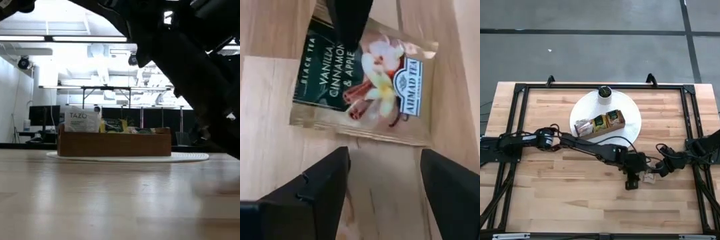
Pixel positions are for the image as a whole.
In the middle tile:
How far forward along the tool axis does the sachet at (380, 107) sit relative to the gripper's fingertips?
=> about 14 mm
